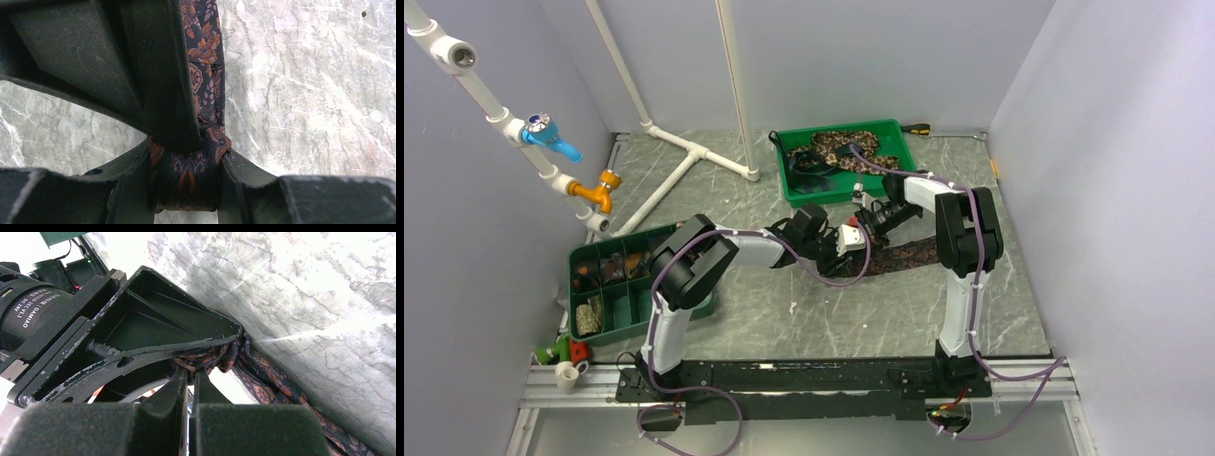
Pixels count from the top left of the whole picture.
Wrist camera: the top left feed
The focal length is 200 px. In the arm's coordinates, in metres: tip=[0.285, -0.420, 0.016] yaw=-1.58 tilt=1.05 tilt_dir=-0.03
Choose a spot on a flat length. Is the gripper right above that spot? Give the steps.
Flat length: at (205, 70)
Going straight down, the gripper lands at: (188, 136)
Error right in the image ≈ 0.010 m
Error up in the image ≈ 0.037 m
Image right, in the arm's axes = (cos(yaw), sin(yaw)) = (cos(-1.58), sin(-1.58)) = (-0.009, -1.000)
Image up, in the arm's axes = (-sin(yaw), cos(yaw)) = (1.000, -0.009)
Move = error right · image right + error up · image up = 0.010 · (-0.009, -1.000) + 0.037 · (1.000, -0.009) = (0.037, -0.010) m
Goal = tip + move = (0.285, -0.420) + (0.037, -0.010) = (0.322, -0.430) m
Length of the move = √(0.037² + (-0.010)²) = 0.038 m
Lined up (within 0.02 m)? 0.038 ≥ 0.02, so no
